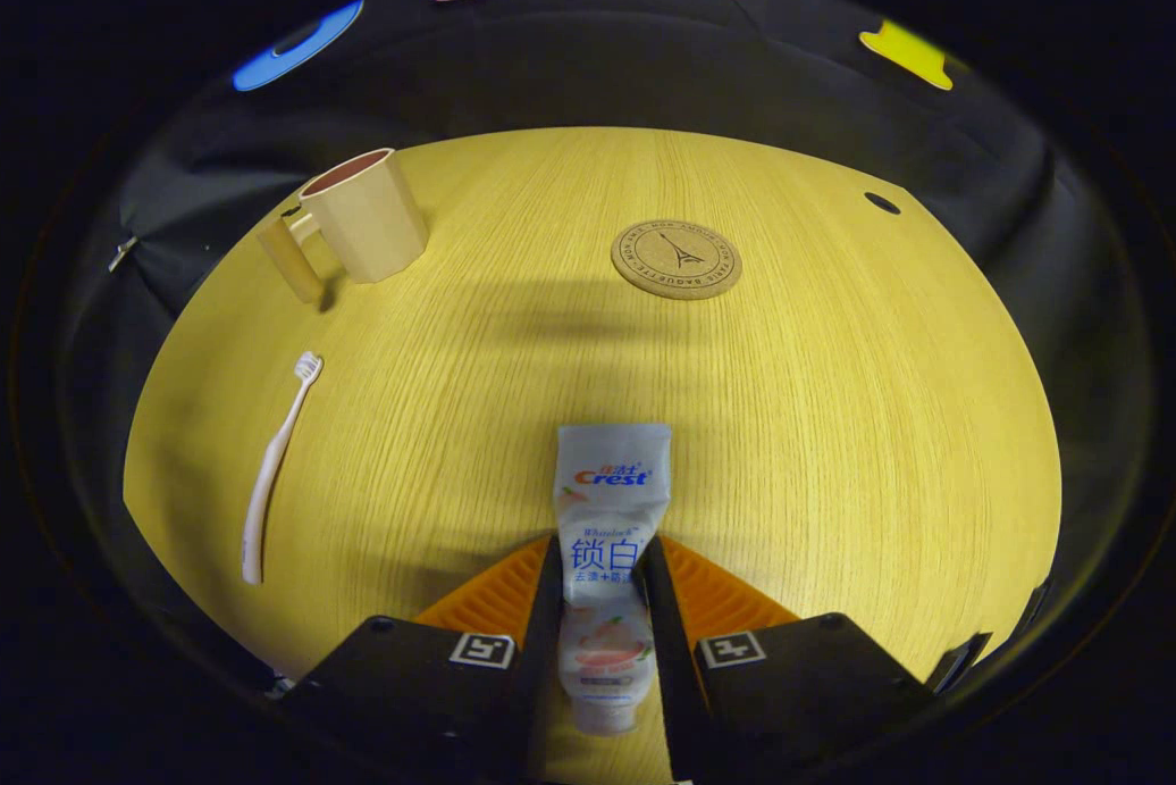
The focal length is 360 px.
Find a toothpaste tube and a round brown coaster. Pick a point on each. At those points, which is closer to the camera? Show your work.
Toothpaste tube: pixel (613, 465), depth ≈ 14.6 cm
Round brown coaster: pixel (673, 257), depth ≈ 23.9 cm
Compare the depths: 14.6 < 23.9
Closer: toothpaste tube
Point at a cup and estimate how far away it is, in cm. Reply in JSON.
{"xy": [355, 200], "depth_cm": 16.3}
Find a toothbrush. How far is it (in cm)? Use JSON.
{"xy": [310, 362], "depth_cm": 18.3}
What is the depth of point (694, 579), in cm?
10.6
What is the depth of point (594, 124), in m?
0.40
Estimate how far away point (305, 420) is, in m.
0.17
